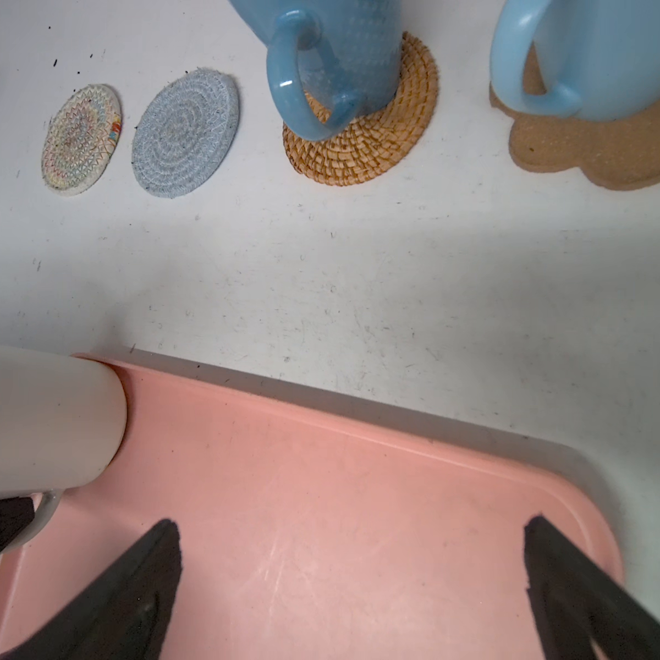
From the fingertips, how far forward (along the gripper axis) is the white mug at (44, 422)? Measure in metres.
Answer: Roughly 0.108 m.
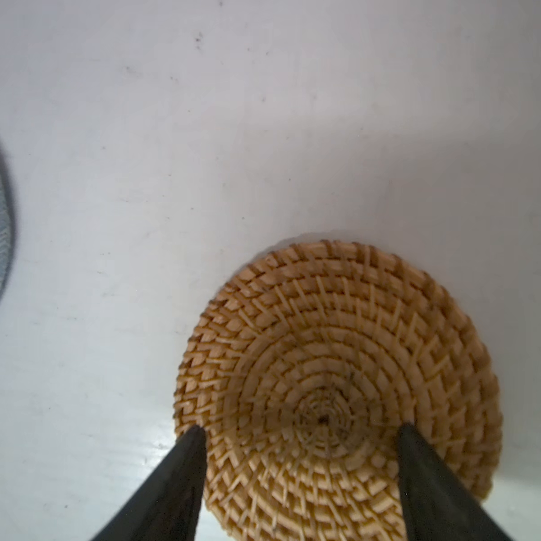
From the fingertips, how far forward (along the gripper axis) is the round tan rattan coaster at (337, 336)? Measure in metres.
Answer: Roughly 0.016 m.
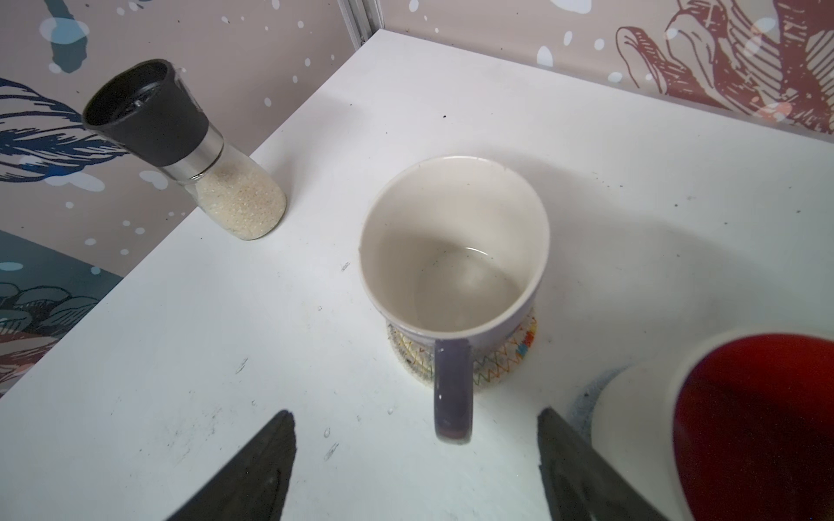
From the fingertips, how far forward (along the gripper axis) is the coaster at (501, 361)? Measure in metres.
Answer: Roughly 0.076 m.
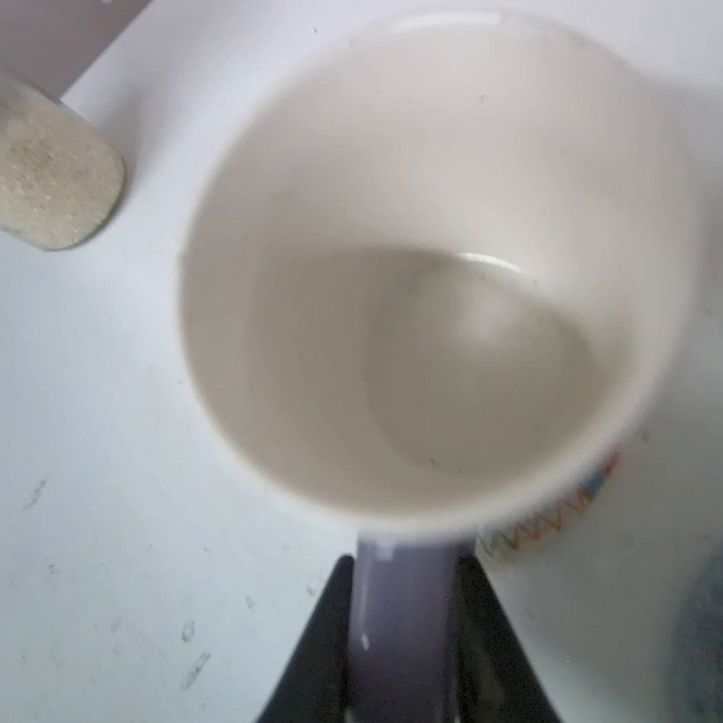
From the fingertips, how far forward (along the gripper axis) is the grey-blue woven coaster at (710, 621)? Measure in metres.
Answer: Roughly 0.010 m.
